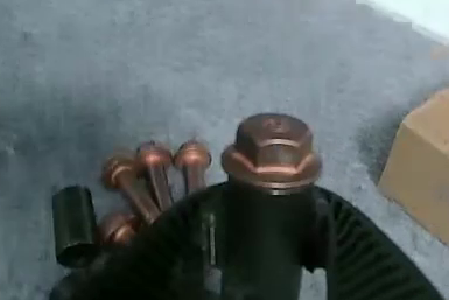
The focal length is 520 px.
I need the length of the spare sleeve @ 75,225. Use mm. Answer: approx. 39 mm
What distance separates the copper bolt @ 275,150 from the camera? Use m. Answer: approx. 0.098 m
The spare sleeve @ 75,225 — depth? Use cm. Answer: approx. 23.1 cm
